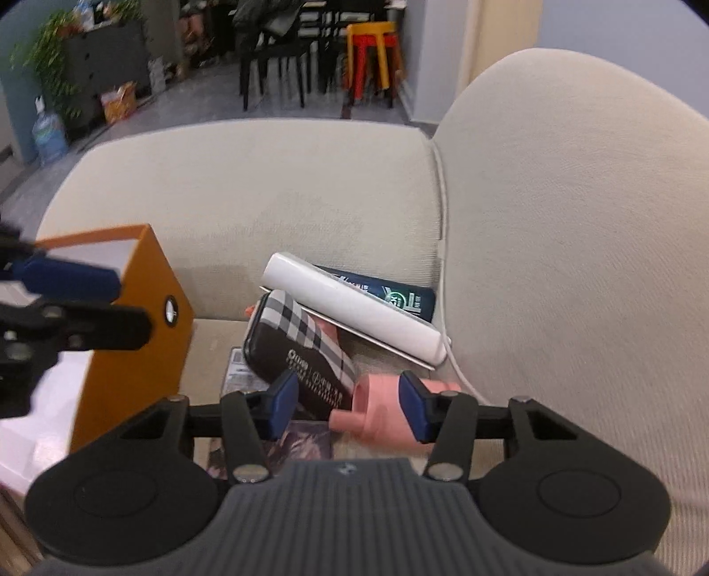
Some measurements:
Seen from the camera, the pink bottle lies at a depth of 0.22 meters.
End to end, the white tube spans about 0.16 meters.
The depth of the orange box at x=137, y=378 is 0.20 meters.
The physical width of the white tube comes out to 0.03 meters.
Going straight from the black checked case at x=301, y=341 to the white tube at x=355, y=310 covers 0.06 meters.
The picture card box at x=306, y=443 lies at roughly 0.23 meters from the camera.
